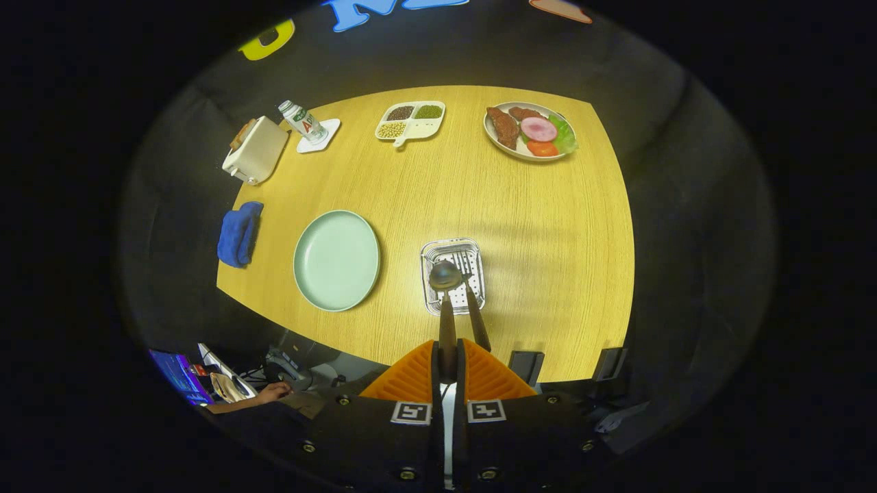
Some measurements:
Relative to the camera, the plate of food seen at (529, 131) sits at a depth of 364 mm.
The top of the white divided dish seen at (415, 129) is 20 mm above the table.
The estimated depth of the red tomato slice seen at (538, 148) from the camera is 364 mm.
